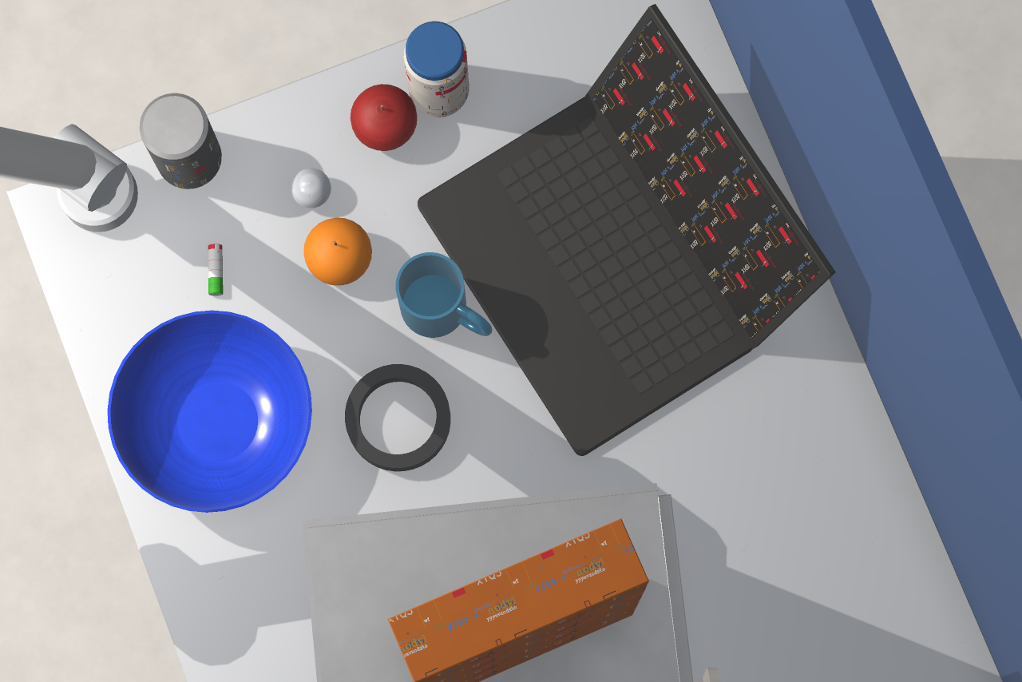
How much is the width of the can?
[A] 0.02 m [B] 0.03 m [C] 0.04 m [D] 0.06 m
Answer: D
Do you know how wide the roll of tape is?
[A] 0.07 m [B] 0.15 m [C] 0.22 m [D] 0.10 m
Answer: D
